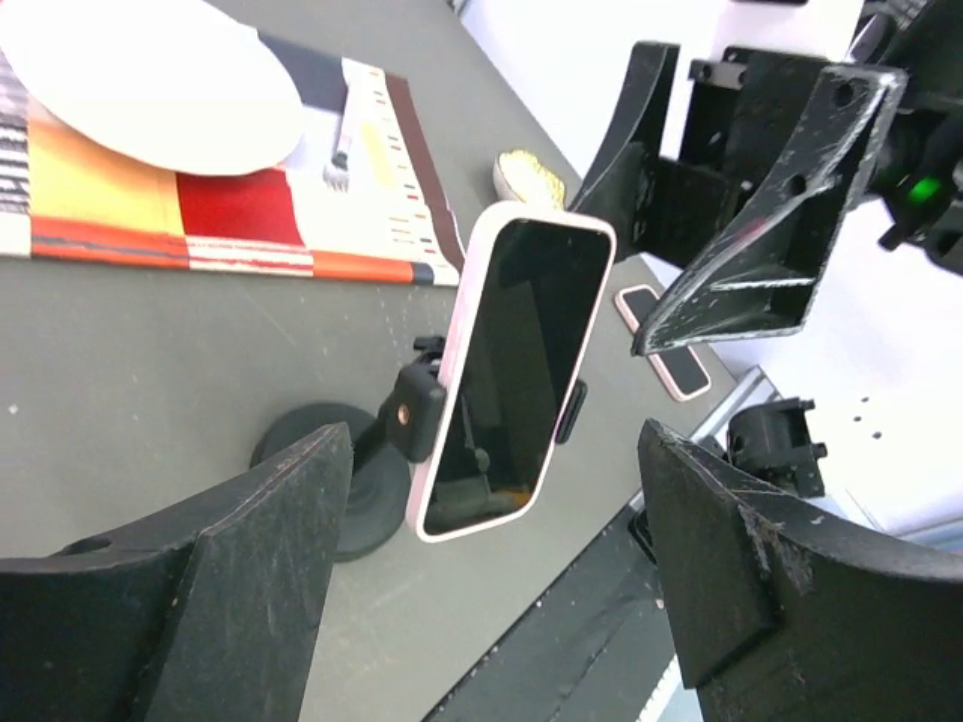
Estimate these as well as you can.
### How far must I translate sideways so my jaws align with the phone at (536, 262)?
1.6 cm right

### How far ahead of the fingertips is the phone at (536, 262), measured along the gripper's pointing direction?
9.6 cm

